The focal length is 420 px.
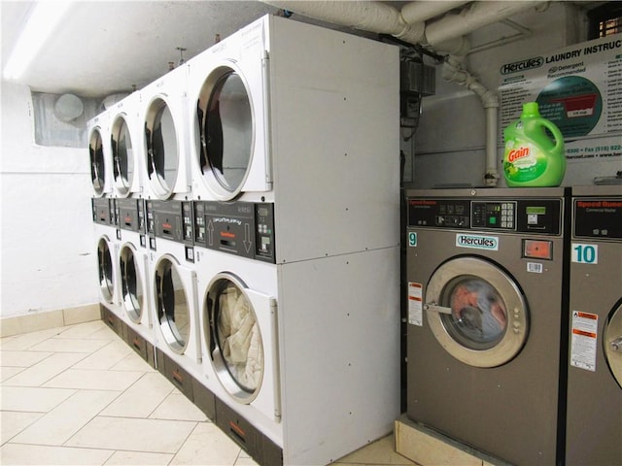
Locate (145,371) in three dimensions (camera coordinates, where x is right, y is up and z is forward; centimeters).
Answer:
(-127, -106, 326)

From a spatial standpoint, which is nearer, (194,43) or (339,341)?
(339,341)

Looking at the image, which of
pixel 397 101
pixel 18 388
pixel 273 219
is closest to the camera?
pixel 273 219

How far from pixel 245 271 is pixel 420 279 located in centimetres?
85

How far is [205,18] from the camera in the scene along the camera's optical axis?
2.67 meters

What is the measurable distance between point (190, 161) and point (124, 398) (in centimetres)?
168

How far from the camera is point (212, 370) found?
239cm

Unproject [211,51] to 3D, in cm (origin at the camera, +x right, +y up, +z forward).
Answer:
(-50, 91, 212)

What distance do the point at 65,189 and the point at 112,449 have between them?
120 inches

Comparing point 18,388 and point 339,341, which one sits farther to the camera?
point 18,388

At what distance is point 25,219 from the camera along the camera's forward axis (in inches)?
166

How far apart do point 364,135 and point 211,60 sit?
0.86 m

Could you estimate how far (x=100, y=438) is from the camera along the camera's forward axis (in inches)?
95.1

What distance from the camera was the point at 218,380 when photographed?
234 cm

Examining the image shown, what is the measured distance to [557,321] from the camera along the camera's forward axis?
1.60m

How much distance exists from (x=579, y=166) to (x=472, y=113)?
72cm

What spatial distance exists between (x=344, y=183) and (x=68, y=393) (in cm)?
249

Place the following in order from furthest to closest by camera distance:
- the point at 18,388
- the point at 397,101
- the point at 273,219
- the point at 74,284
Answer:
the point at 74,284 → the point at 18,388 → the point at 397,101 → the point at 273,219

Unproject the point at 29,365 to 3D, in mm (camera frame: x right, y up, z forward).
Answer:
(-2320, -1094, 3494)

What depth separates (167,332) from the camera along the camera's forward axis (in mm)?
2945

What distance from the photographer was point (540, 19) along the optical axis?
2.31 metres

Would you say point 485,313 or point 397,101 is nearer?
point 485,313

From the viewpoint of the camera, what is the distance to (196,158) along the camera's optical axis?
2.32 meters
